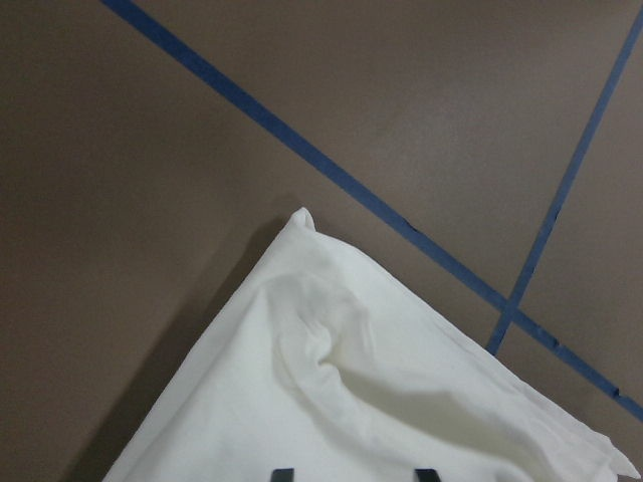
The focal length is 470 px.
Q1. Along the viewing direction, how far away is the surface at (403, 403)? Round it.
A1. about 0.28 metres

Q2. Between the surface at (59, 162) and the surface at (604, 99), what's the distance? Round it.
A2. about 0.38 metres

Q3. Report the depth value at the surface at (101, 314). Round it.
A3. about 0.22 metres

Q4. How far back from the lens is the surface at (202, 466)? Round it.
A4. about 0.23 metres

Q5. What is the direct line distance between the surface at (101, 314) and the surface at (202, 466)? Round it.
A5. about 0.09 metres

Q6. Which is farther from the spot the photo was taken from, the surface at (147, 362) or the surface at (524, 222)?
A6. the surface at (524, 222)

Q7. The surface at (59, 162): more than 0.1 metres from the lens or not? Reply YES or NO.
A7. YES

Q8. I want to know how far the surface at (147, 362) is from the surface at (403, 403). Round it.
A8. about 0.15 metres

